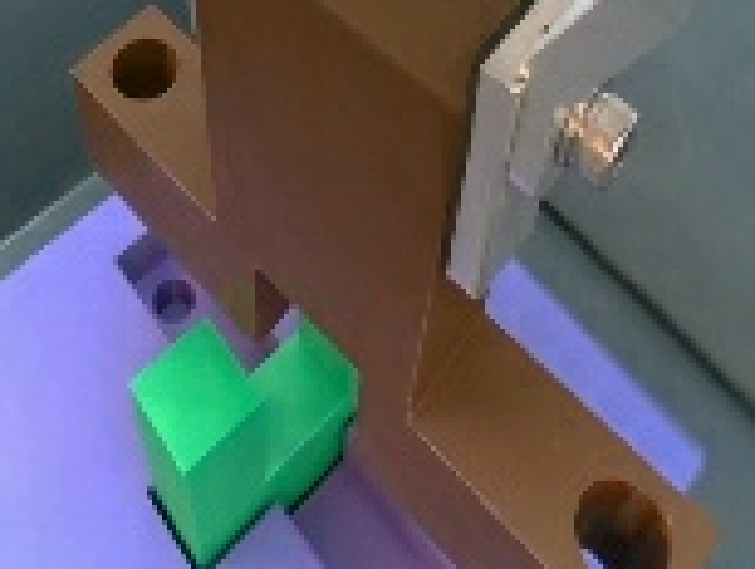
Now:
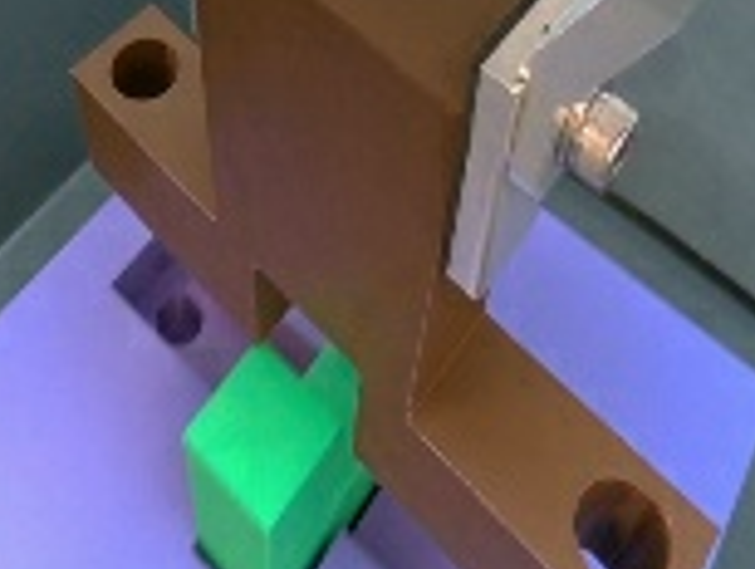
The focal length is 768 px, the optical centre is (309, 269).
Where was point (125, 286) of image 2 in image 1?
[125, 264]
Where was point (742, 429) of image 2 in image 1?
hidden
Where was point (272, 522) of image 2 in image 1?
[187, 468]
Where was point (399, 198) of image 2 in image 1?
moved
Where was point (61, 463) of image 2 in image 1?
[49, 400]
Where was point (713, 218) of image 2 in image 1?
[694, 295]
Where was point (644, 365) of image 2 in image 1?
hidden
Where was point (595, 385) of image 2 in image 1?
hidden
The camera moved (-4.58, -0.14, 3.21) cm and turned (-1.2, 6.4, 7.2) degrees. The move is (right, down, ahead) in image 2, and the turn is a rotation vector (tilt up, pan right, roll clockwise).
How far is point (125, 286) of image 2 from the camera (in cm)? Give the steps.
Match in image 1: (125, 264)
Lens distortion: small
Without the rotation = (125, 264) rotated by (1.2, -6.4, -7.2) degrees = (31, 277)
Disparity in x = 31 - 125 = -94 px
Pixels from centre = 31 - 309 = -278 px
Depth = (focal length * move right - pixels from centre * move ahead) / disparity = (768 * (-4.58) - (-278) * 3.21) / (-94) = (-3517.44 - (-892.38)) / (-94) = -2625.06 / (-94) = 27.9 cm
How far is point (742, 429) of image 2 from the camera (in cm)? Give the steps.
Match in image 1: hidden, so can't triangulate
Depth by eye ≈ 26.7 cm
